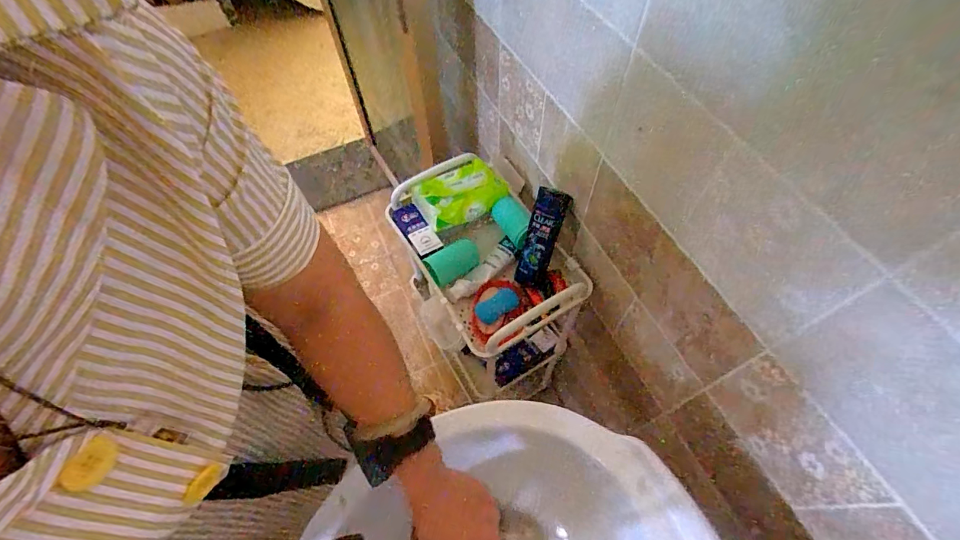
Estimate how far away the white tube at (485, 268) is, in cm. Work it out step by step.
Edge pixels: (450, 300), (513, 245)
Real size ≈ 15.4 cm
Size in pixels = √((513 - 450)² + (300 - 245)²) = 84 px
Focal length ≈ 430 px
Distance from the camera = focal length × real size / size in pixels = 430 × 15.4 / 84 = 78.8 cm
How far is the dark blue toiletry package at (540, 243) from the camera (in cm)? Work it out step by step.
Edge pixels: (557, 190), (529, 287)
Real size ≈ 17.4 cm
Size in pixels = √((557 - 529)² + (287 - 190)²) = 101 px
Distance from the camera = focal length × real size / size in pixels = 430 × 17.4 / 101 = 74.1 cm
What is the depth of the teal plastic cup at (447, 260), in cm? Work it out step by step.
Edge pixels: (430, 275), (478, 248)
Real size ≈ 9.7 cm
Size in pixels = √((478 - 430)² + (275 - 248)²) = 55 px
Distance from the camera = focal length × real size / size in pixels = 430 × 9.7 / 55 = 75.8 cm
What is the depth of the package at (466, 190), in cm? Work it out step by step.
Edge pixels: (423, 214), (503, 180)
Real size ≈ 16.3 cm
Size in pixels = √((503 - 423)² + (214 - 180)²) = 87 px
Distance from the camera = focal length × real size / size in pixels = 430 × 16.3 / 87 = 80.6 cm
